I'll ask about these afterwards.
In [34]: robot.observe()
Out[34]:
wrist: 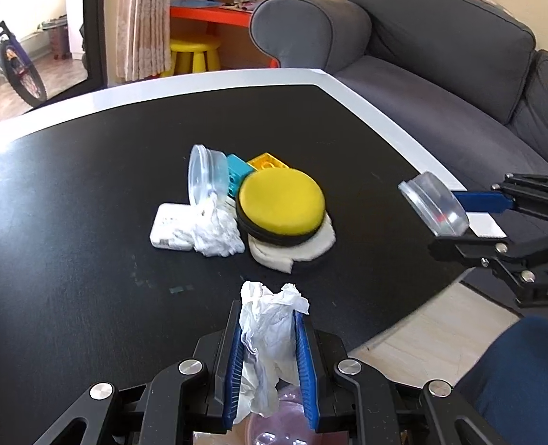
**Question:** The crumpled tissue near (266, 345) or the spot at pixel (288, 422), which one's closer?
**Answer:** crumpled tissue near (266, 345)

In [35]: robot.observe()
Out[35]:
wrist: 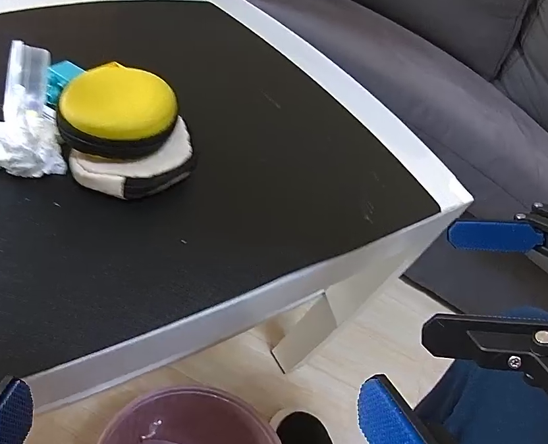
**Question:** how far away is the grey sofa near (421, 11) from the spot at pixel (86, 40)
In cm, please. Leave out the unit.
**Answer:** 97.6

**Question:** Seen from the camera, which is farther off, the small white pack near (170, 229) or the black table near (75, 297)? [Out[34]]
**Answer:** small white pack

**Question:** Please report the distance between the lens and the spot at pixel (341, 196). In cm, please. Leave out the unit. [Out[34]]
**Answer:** 32.5

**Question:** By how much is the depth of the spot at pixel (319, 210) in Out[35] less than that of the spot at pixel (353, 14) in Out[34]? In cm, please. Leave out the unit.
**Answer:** 43.8

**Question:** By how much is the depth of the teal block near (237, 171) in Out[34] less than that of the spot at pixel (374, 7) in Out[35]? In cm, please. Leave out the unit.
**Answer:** 75.5

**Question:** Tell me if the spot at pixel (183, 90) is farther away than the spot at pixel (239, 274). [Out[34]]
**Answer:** yes

